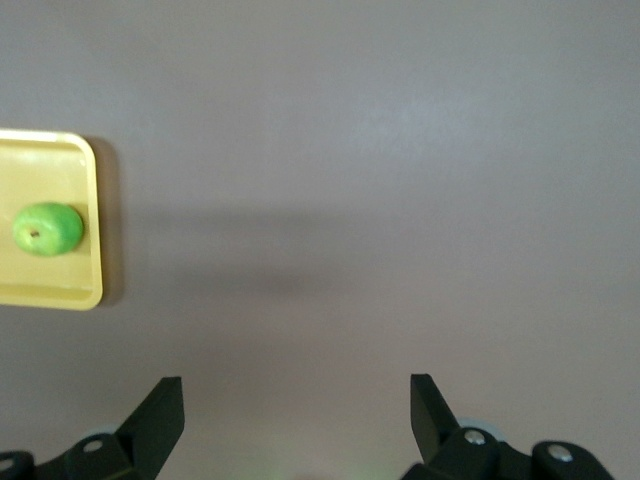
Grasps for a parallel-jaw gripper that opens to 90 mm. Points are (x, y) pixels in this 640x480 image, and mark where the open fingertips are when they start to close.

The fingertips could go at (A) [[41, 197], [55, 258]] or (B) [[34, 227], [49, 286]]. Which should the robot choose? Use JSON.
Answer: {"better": "A", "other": "finger_hits_object"}

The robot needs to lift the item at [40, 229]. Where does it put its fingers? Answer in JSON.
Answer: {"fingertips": [[41, 197], [61, 258]]}

